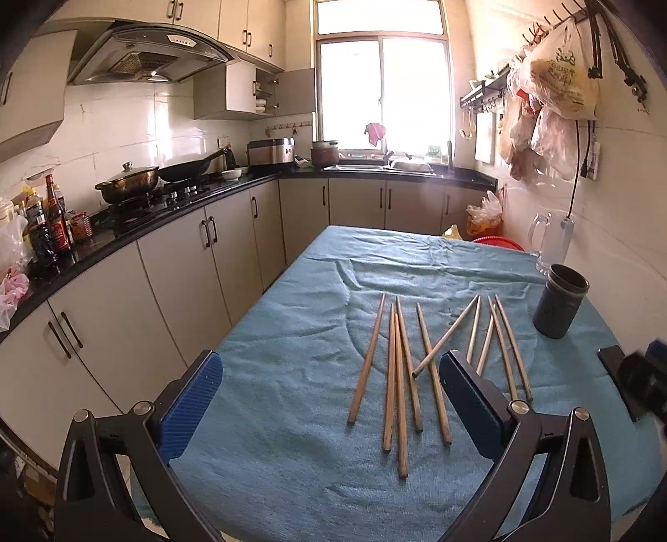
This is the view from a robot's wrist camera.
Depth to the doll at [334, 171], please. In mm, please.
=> doll not visible
Which is farther out, the spot at [432, 85] or the spot at [379, 410]?
=> the spot at [432, 85]
Locate a blue cloth-covered table and estimate the distance from the camera (mm).
=> [291, 458], 186 millimetres
